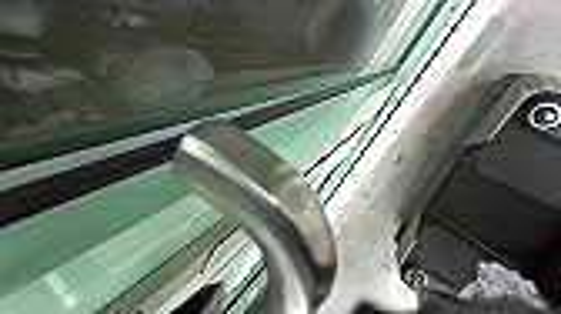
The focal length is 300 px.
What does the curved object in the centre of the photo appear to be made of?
It appears to be made of brushed metal.
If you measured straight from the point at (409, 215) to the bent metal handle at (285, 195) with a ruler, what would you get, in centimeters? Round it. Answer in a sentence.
The distance is about 112 cm.
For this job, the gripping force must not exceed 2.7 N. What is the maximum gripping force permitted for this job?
The maximum permitted gripping force is 2.7 N.
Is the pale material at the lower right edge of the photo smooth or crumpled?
The pale material appears to be crumpled.
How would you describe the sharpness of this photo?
Somewhat blurry and low in resolution.
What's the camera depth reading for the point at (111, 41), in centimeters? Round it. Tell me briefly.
Close to 12 cm.
